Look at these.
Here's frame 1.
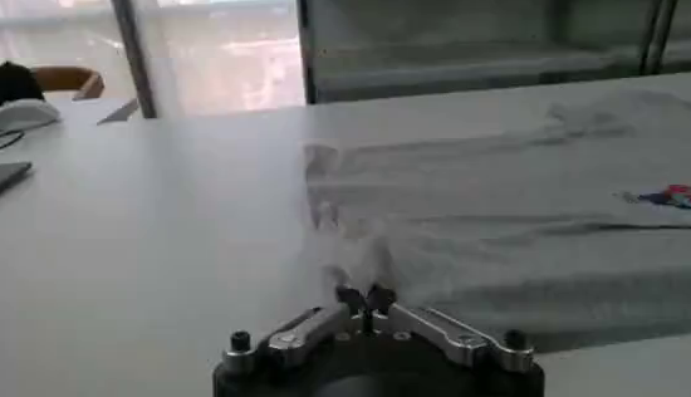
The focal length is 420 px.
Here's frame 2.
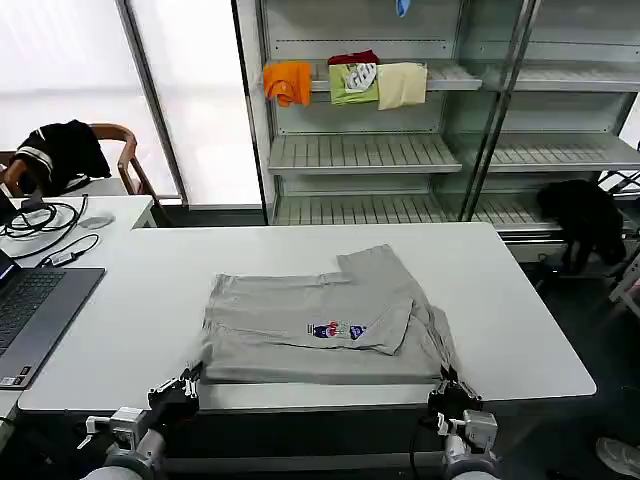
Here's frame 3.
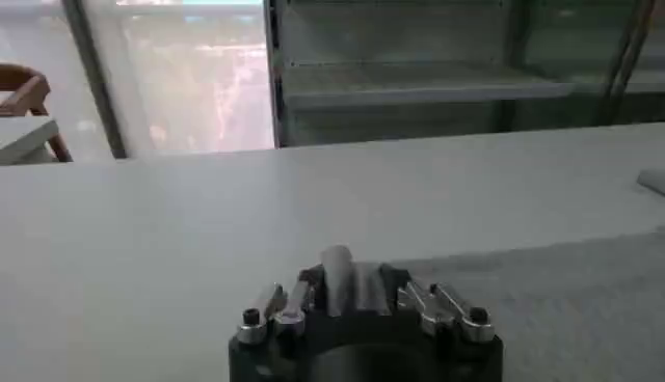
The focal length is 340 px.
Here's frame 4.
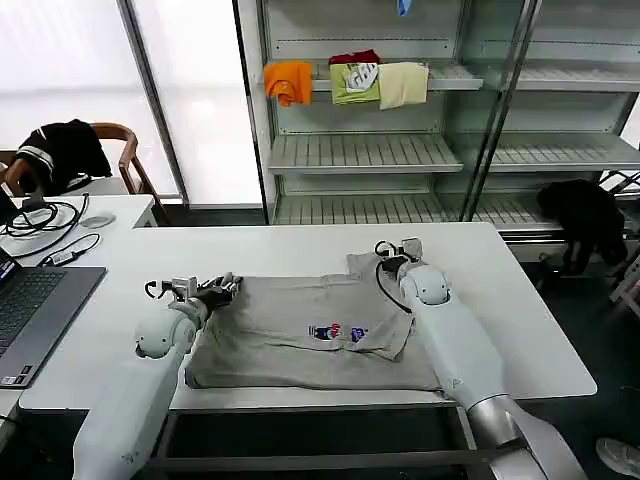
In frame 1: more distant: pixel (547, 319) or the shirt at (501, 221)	The shirt at (501, 221).
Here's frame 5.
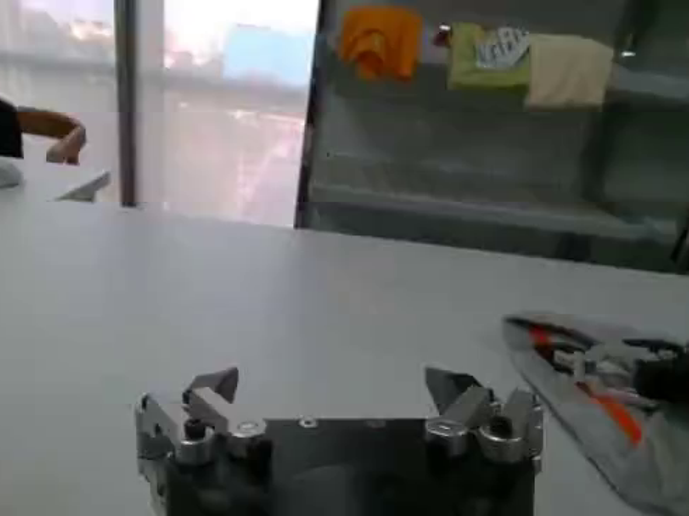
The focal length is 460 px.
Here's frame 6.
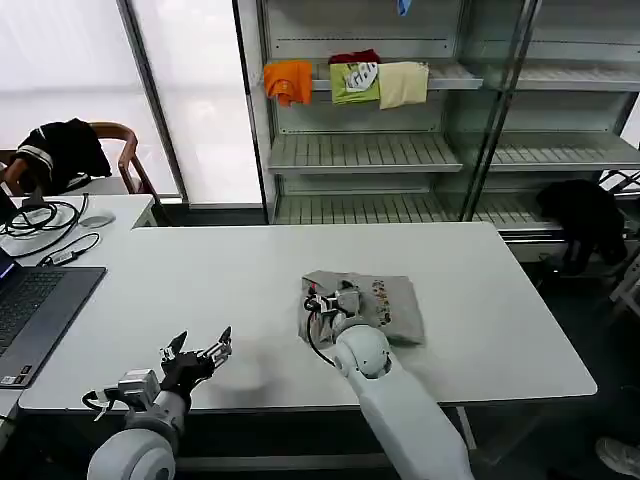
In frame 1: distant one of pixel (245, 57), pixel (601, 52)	Pixel (245, 57).
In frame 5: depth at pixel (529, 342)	45.2 centimetres.
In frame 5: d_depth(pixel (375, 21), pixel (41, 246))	58.1 centimetres.
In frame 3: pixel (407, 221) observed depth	26.6 centimetres.
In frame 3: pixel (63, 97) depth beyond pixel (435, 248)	116.9 centimetres.
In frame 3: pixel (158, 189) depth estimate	30.7 centimetres.
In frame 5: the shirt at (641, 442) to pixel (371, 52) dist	98.5 centimetres.
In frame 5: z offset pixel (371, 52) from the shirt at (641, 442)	77.0 centimetres.
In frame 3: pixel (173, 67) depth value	139.4 centimetres.
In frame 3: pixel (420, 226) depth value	26.1 centimetres.
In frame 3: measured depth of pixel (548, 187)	31.5 centimetres.
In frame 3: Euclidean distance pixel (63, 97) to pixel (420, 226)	170.5 centimetres.
